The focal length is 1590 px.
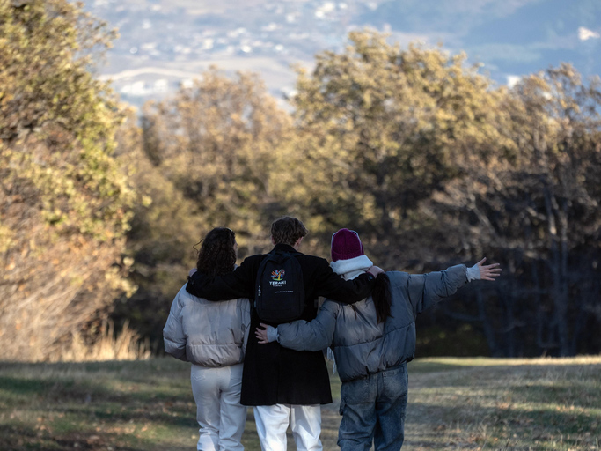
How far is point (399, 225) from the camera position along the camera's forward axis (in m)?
68.1

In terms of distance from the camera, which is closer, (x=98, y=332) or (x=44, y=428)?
(x=44, y=428)

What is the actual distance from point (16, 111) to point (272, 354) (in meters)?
19.1

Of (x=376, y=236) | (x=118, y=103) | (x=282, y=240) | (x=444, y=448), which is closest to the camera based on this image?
(x=282, y=240)

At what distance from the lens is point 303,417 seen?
11.3 m

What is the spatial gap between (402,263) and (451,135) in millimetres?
7737

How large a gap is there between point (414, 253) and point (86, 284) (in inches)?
818

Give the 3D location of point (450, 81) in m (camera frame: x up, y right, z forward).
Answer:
(6.47, 6.77, 71.40)

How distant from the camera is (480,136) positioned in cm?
6390

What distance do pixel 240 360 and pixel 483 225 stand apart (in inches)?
2000

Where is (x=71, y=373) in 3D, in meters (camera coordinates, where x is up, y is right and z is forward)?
(-2.45, -3.80, 26.38)

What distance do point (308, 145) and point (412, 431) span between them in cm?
5299

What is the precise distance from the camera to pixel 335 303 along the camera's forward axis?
11.2 meters

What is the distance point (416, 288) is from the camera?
11.4 meters

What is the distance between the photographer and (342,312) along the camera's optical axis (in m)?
11.2

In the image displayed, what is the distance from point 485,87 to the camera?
7221 cm

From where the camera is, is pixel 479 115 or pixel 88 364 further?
pixel 479 115

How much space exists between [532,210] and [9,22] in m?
34.3

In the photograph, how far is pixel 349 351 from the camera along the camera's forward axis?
11.2 m

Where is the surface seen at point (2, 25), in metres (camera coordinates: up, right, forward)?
(3.52, -5.27, 28.05)

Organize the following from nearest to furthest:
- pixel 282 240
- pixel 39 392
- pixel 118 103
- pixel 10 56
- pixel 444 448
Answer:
pixel 282 240, pixel 444 448, pixel 39 392, pixel 10 56, pixel 118 103

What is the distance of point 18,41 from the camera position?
28391mm

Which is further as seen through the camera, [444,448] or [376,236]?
[376,236]
